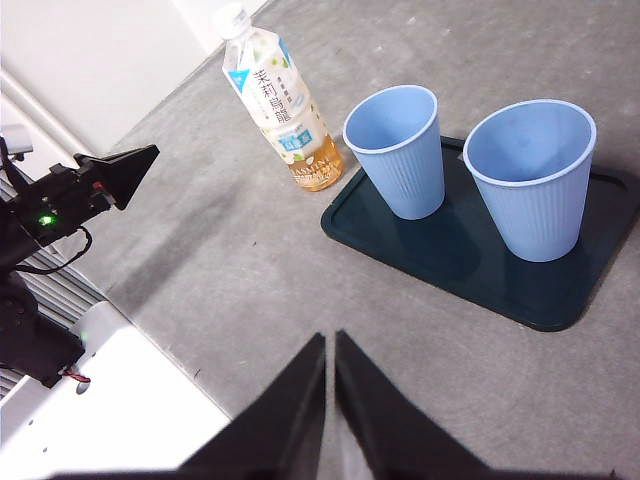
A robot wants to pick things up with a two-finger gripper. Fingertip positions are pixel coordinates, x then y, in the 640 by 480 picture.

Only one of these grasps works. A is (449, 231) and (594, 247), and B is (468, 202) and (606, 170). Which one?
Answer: B

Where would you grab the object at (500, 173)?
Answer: [[464, 178], [601, 159]]

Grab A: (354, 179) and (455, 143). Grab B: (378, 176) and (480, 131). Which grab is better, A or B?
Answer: A

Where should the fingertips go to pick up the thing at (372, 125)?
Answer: [[350, 161], [447, 120]]

